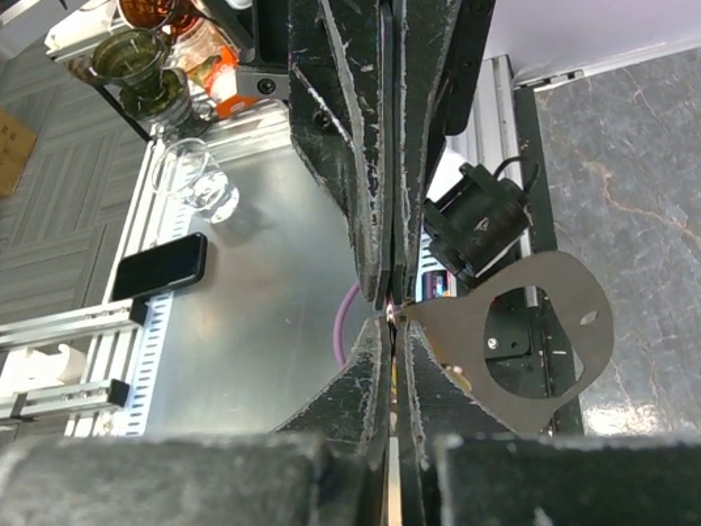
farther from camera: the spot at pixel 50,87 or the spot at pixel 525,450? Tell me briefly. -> the spot at pixel 50,87
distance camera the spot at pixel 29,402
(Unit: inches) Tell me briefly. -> The depth is 29.6in.
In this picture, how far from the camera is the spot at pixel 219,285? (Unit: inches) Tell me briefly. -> It's about 29.2in away.
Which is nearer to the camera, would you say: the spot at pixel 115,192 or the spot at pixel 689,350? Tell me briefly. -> The spot at pixel 689,350.
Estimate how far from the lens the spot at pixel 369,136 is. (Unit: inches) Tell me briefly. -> 5.2in from the camera.
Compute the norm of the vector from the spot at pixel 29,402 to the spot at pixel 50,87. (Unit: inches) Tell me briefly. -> Around 110.0in.
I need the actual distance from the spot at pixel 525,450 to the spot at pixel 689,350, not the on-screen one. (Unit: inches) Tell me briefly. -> I'd say 20.8in.
